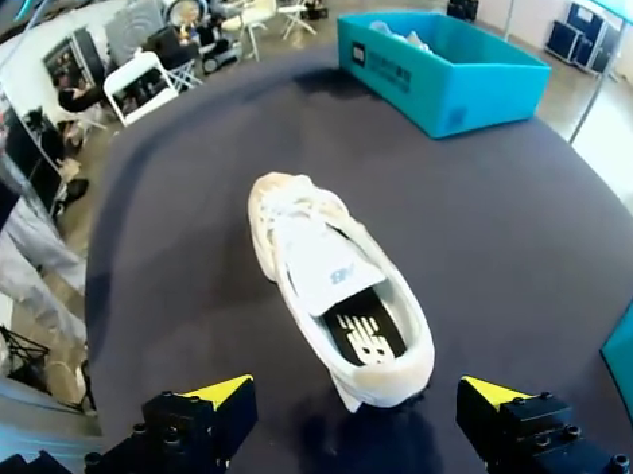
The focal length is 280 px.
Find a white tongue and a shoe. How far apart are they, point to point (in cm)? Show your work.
White tongue: pixel (329, 269), depth ≈ 21.5 cm
Shoe: pixel (358, 283), depth ≈ 21.1 cm
Gap in the image plane ≈ 2.5 cm
Depth gap = 21.5 - 21.1 = 0.4 cm
Distance = √(gap in the image plane² + depth gap²) = √(2.5² + 0.4²) = 2.5 cm
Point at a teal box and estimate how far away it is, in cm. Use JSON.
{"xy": [476, 82], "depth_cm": 33.2}
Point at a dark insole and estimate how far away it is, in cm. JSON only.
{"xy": [368, 338], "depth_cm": 24.3}
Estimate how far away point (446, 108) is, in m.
0.363
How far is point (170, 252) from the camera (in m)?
0.334
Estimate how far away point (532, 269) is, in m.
0.317
